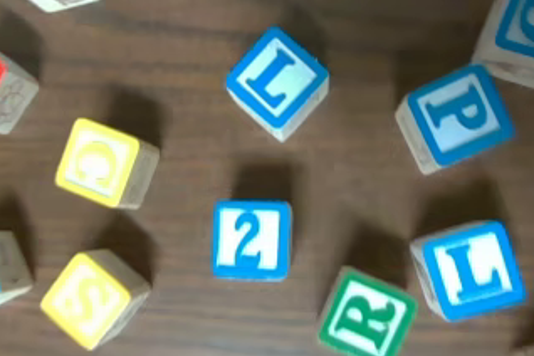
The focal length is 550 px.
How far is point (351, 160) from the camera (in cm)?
23.5
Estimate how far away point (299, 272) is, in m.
0.240
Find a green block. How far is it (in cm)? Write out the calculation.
Position in the image: (370, 311)
Edge pixels: (327, 302), (406, 336)
Apparent size = sqrt((406 - 327)^2 + (336 - 302)^2) = 86 px
Physical size ≈ 3.1 cm
Depth = focal length * physical size / apparent size = 550 * 3.1 / 86 = 19.8 cm
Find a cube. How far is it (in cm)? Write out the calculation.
Position in the image: (464, 256)
Edge pixels: (455, 227), (481, 314)
Apparent size = sqrt((481 - 455)^2 + (314 - 227)^2) = 91 px
Physical size ≈ 3.3 cm
Depth = focal length * physical size / apparent size = 550 * 3.3 / 91 = 19.9 cm
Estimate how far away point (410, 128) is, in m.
0.212
